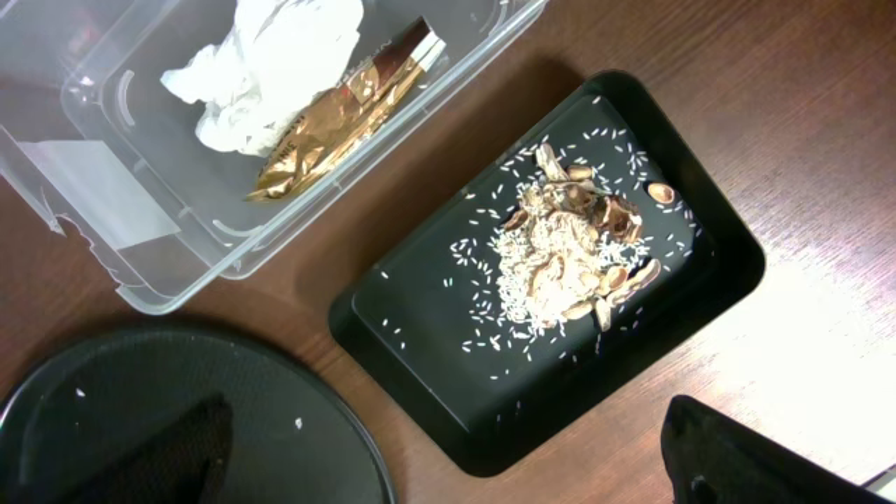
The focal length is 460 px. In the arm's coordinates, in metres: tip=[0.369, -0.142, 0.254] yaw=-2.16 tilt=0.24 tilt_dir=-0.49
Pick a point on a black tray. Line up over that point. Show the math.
Black tray: at (490, 399)
Where the gripper would land: (454, 233)
Error right in the image ≈ 0.031 m
Error up in the image ≈ -0.142 m
Image right, in the arm's axes = (cos(yaw), sin(yaw)) = (cos(-2.16), sin(-2.16)) = (-0.556, -0.831)
Image up, in the arm's axes = (-sin(yaw), cos(yaw)) = (0.831, -0.556)
Move = error right × image right + error up × image up = 0.031 × (-0.556, -0.831) + (-0.142) × (0.831, -0.556) = (-0.135, 0.053) m
Target = tip + move = (0.369, -0.142) + (-0.135, 0.053) = (0.234, -0.089) m
Length of the move = √((-0.135)² + 0.053²) = 0.145 m
Lined up before the move (within 0.02 m)? 0.145 ≥ 0.02, so no
